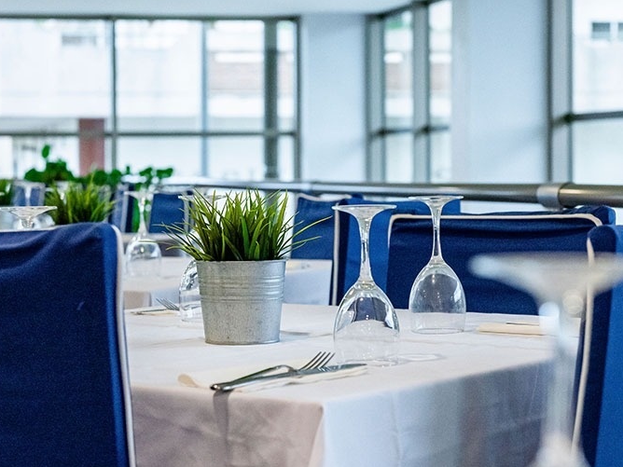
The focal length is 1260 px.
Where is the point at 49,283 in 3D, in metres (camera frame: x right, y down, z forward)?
(-0.25, 0.05, 1.20)

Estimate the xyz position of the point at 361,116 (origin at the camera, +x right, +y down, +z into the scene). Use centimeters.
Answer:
(53, -124, 1332)

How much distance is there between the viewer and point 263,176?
44.0ft

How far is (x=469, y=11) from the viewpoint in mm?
9731

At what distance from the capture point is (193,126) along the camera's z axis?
13.1 meters

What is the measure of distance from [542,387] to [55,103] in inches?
456

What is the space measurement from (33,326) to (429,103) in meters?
11.0

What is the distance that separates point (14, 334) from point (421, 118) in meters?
11.1

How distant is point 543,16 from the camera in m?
9.98

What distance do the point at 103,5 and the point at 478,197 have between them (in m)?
8.85

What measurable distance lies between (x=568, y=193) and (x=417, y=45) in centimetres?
898

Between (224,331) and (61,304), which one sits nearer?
(61,304)

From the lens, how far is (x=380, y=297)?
1613 mm

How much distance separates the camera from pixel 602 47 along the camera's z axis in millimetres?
9457

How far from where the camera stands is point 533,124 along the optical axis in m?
9.99

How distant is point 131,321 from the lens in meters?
2.22

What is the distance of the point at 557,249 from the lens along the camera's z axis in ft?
7.45

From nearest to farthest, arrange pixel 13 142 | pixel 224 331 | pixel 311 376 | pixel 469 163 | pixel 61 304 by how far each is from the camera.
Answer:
pixel 61 304 < pixel 311 376 < pixel 224 331 < pixel 469 163 < pixel 13 142

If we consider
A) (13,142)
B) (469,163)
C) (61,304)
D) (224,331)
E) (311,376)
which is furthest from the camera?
(13,142)

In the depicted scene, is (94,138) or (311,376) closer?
(311,376)

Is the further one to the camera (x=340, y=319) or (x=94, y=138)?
(x=94, y=138)

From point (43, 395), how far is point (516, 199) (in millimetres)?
2674

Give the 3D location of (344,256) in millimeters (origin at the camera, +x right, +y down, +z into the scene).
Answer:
(80, 57, 3048)
